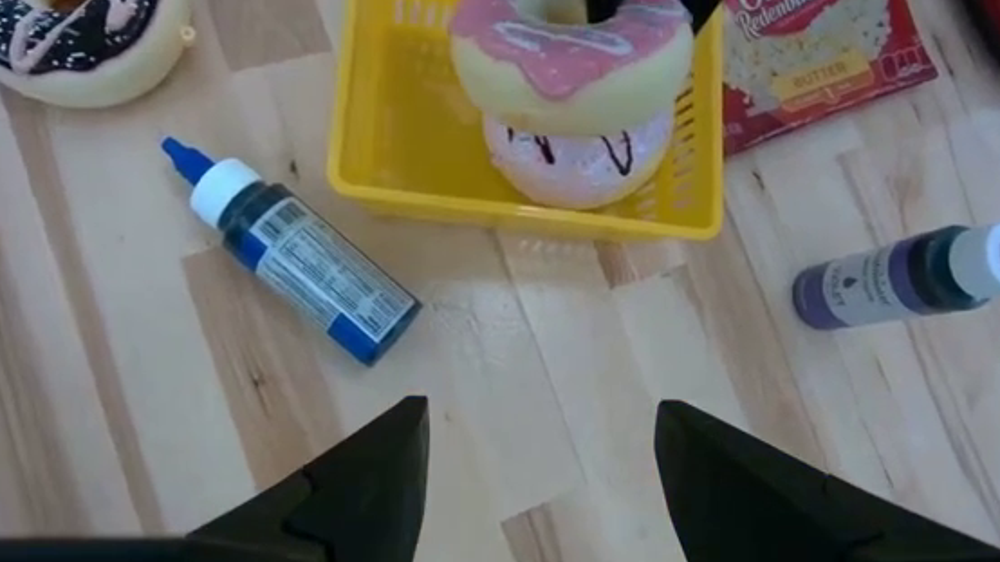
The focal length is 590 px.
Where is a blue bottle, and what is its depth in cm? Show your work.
Position in the image: (282, 239)
Edge pixels: (164, 140), (398, 339)
Apparent span = √((398 − 164)² + (339 − 140)²) = 307 px
Physical span ≈ 12.2 cm
Distance from the camera = focal length × physical span / apparent span = 590 × 12.2 / 307 = 23.4 cm
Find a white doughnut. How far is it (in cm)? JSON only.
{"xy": [85, 55], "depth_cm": 21.8}
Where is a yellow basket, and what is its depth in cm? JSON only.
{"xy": [410, 165], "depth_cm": 26.8}
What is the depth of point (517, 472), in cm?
26.3
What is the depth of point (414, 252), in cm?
26.5
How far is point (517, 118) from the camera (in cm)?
18.2
